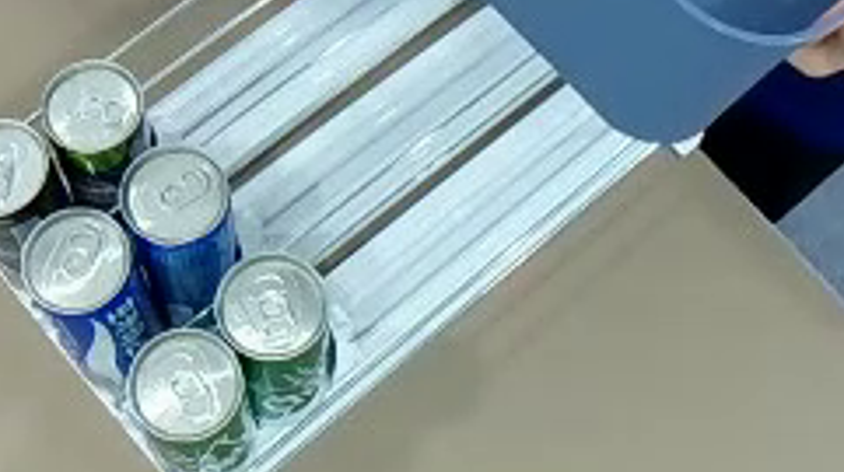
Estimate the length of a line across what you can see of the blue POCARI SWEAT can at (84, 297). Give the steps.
Physical size: about 4.4 cm
Opposite edges: (54, 320), (131, 265)
Size in the image = sqrt((131 - 54)^2 + (320 - 265)^2) = 95 px
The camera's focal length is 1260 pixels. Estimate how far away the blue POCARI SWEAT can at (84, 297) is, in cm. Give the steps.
Depth = focal length * physical size / size in the image = 1260 * 4.4 / 95 = 58.4 cm
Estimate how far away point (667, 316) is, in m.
0.731
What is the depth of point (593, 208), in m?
0.749
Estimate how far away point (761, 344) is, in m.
0.733
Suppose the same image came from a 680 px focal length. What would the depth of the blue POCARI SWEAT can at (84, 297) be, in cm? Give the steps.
Depth = focal length * physical size / size in the image = 680 * 4.4 / 95 = 31.5 cm
